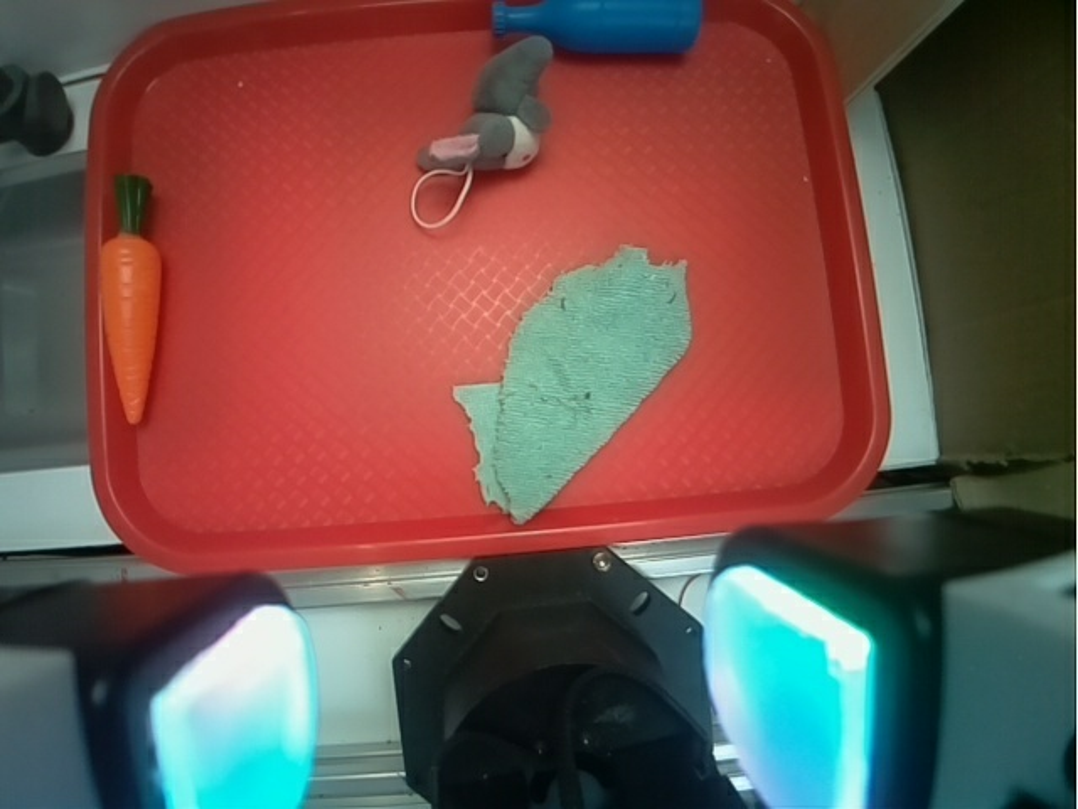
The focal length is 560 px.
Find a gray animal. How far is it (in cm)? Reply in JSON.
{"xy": [499, 118], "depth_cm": 26.4}
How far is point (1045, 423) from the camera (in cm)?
23.3
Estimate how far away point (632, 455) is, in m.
0.29
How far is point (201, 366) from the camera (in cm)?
29.0
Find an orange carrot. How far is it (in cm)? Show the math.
Pixel: (130, 304)
Opposite edges: (101, 300), (160, 300)
Apparent span = 160 - 101 = 59 px
Actual span ≈ 3.0 cm
Distance from the camera = focal length × actual span / apparent span = 560 × 3.0 / 59 = 28.5 cm
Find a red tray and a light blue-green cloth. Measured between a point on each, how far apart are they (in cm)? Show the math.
Red tray: pixel (337, 489), depth ≈ 28.6 cm
Light blue-green cloth: pixel (580, 380), depth ≈ 28.2 cm
Gap across the image ≈ 13.6 cm
Depth gap = 28.6 - 28.2 = 0.4 cm
Distance = √(gap across the image² + depth gap²) = √(13.6² + 0.4²) = 13.6 cm
